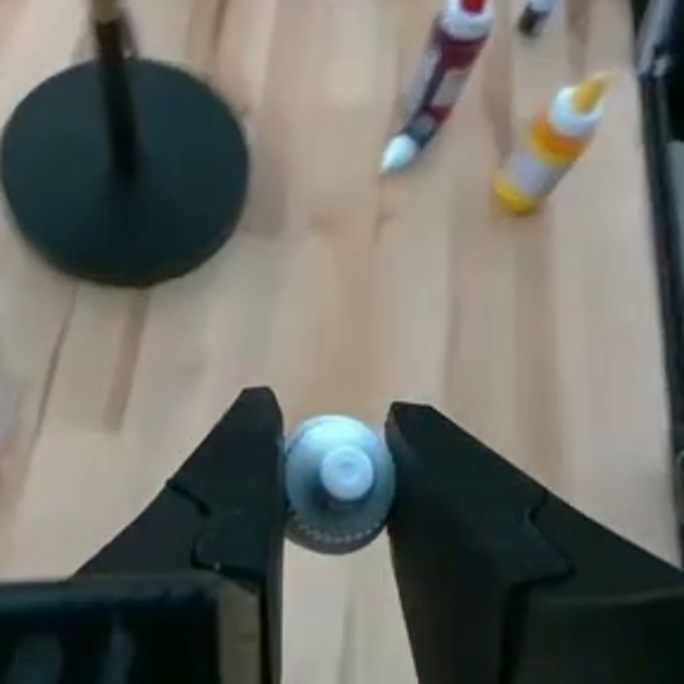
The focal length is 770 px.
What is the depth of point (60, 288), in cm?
45.4
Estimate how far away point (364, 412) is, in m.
0.443
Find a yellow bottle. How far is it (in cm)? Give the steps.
Location: (564, 124)
Endpoints: (530, 124), (580, 156)
Apparent size = sqrt((580 - 530)**2 + (156 - 124)**2) = 59 px
Actual size ~ 3.5 cm
Distance = focal length * actual size / apparent size = 770 * 3.5 / 59 = 45.7 cm
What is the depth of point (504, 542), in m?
0.066
